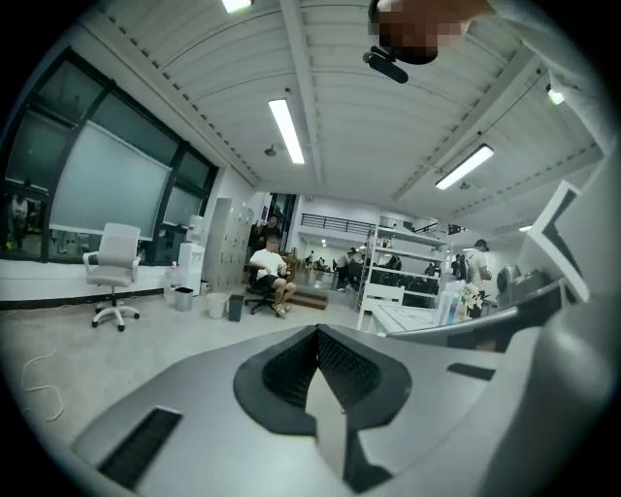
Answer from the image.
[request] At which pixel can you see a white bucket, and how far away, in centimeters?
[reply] [215, 305], 155 cm
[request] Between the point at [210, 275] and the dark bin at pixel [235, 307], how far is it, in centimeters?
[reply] 131 cm
